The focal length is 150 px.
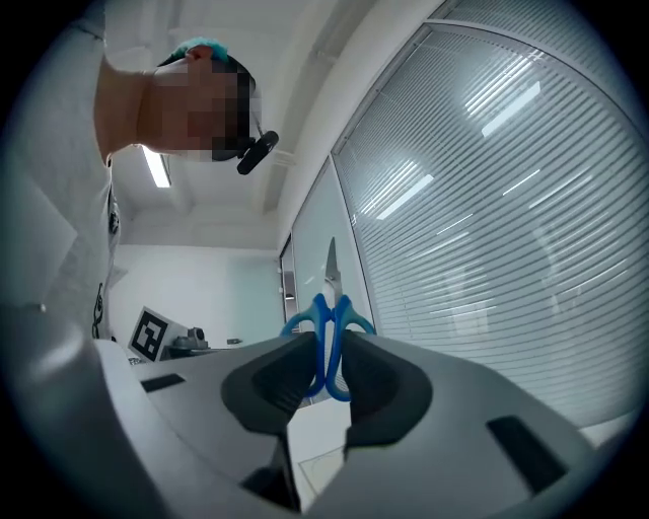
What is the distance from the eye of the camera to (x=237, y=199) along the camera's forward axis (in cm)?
264.3

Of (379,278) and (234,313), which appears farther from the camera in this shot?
(234,313)

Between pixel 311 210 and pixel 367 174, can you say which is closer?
pixel 367 174

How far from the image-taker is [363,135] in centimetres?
75.4

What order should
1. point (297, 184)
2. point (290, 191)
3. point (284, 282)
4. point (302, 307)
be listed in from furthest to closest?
point (284, 282), point (290, 191), point (297, 184), point (302, 307)

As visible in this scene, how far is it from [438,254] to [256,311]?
2361mm

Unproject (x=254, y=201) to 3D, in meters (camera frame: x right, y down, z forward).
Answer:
(-1.338, -1.067, 2.682)

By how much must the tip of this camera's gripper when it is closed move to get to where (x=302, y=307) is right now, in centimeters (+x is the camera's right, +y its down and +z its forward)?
(-20.7, 45.3, 137.1)

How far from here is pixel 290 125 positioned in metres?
1.69

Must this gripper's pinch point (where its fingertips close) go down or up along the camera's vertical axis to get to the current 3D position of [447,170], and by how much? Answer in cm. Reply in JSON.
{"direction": "up", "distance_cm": 33.0}

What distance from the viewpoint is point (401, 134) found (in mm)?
521

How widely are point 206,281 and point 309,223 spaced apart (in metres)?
1.94

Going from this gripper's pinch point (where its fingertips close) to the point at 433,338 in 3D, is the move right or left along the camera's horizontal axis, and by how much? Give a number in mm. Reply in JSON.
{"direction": "right", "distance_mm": 367}

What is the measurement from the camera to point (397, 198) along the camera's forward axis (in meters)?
0.57

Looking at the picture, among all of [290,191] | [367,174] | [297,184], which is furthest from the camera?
[290,191]

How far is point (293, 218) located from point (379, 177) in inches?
53.81

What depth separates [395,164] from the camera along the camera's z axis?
564mm

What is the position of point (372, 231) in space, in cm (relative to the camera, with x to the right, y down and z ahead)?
(22.8, -11.9, 69.5)

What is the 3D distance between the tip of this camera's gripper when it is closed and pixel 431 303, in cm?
49.4

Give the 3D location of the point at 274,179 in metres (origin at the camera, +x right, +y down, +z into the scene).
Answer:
(-0.884, -1.372, 2.484)

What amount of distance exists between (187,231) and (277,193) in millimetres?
1838

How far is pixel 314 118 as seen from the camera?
4.580ft

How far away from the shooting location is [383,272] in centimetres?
62.9

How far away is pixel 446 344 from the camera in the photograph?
0.36 m

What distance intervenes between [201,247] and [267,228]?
49.14 inches

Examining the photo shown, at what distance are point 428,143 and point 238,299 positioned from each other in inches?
102.72

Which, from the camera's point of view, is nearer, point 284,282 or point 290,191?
point 290,191
